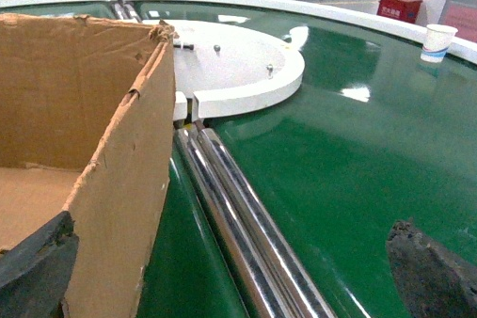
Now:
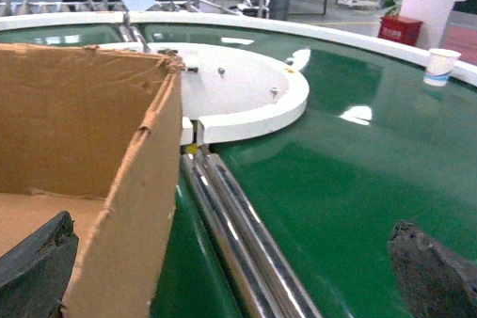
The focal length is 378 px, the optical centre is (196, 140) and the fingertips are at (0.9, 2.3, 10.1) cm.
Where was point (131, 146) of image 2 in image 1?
[120, 107]
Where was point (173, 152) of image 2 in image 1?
[166, 121]
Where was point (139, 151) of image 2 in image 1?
[128, 113]
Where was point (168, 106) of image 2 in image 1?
[160, 72]
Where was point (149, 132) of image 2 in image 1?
[138, 95]
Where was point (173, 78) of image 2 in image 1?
[165, 46]
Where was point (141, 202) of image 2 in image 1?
[132, 164]
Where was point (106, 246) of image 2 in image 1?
[95, 199]
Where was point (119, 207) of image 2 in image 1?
[106, 163]
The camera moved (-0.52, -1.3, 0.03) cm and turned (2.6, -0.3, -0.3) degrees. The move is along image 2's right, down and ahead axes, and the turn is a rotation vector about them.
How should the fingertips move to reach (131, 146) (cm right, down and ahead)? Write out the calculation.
In image 1: (120, 107)
Lens distortion: small
With the camera's turn undone = (120, 107) rotated by (-2.6, 0.3, 0.3) degrees = (122, 124)
Shift in y = 124 - 146 = -22 px
Pixels from centre = 124 - 140 = -16 px
Depth = (focal length × move down - pixels from centre × move ahead) / shift = (378 × (-1.3) - (-16) × 0.03) / (-22) = (-491.4 - (-0.48)) / (-22) = -490.92 / (-22) = 22.3 cm
Right of the camera = (x - centre x) × depth / focal length = (131 - 196) × 22.3 / 378 = -3.8 cm
Down from the camera = (y - centre y) × depth / focal length = (146 - 140) × 22.3 / 378 = 0.4 cm
Offset = (right, down, depth) - fingertips = (-3.8, 0.4, 22.3) - (0.9, 2.3, 10.1) = (-4.7, -1.9, 12.2) cm
Between the fingers? no
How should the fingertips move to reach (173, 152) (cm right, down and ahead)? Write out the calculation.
In image 1: (166, 121)
Lens distortion: small
With the camera's turn undone = (166, 121) rotated by (-2.6, 0.3, 0.3) degrees = (168, 138)
Shift in y = 138 - 152 = -14 px
Pixels from centre = 138 - 140 = -2 px
Depth = (focal length × move down - pixels from centre × move ahead) / shift = (378 × (-1.3) - (-2) × 0.03) / (-14) = (-491.4 - (-0.06)) / (-14) = -491.34 / (-14) = 35.1 cm
Right of the camera = (x - centre x) × depth / focal length = (173 - 196) × 35.1 / 378 = -2.1 cm
Down from the camera = (y - centre y) × depth / focal length = (152 - 140) × 35.1 / 378 = 1.1 cm
Offset = (right, down, depth) - fingertips = (-2.1, 1.1, 35.1) - (0.9, 2.3, 10.1) = (-3.0, -1.2, 25.0) cm
Between the fingers? no
